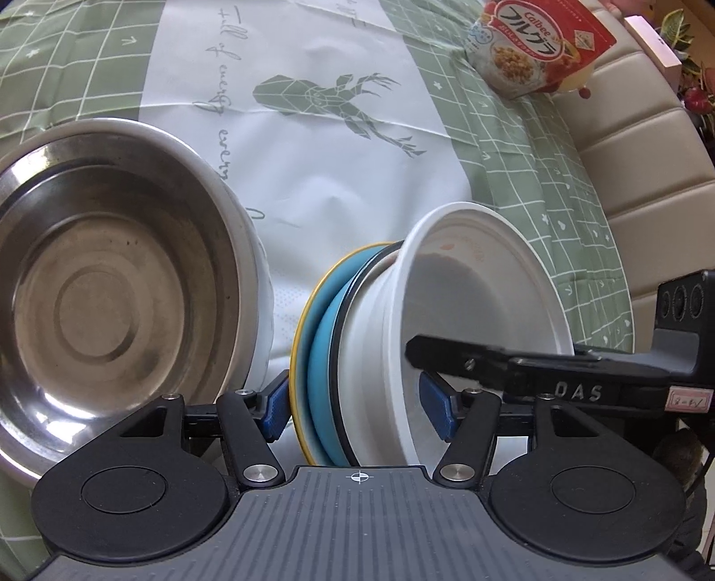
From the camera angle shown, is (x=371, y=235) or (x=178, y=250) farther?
(x=371, y=235)

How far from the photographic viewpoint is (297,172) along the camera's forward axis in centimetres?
22.4

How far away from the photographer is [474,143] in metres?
0.352

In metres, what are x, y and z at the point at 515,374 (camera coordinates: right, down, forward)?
(0.063, 0.032, 0.121)

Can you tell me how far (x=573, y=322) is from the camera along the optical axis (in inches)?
14.48

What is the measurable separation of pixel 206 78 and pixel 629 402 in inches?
12.92

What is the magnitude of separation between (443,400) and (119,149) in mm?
183

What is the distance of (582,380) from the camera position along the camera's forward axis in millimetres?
108

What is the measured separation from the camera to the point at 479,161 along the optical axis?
34.7 centimetres

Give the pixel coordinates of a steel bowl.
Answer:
(107, 286)

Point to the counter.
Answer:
(313,188)

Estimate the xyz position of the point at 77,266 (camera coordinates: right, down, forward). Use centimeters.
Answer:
(-15.6, -1.6, 13.7)

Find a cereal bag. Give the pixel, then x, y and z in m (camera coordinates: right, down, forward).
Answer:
(532, 49), at (0.288, -0.407, 0.386)

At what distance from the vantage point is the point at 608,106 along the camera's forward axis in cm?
53.5

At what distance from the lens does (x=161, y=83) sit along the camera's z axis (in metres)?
0.182

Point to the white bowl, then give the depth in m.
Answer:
[452,277], 0.165 m

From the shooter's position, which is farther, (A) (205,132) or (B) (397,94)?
(B) (397,94)

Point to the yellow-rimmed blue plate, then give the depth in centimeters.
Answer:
[303,357], 12.0 centimeters

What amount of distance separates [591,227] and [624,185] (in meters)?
0.196

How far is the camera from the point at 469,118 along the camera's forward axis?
36.6cm

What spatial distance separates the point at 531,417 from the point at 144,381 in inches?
6.92

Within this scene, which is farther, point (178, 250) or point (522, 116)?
point (522, 116)
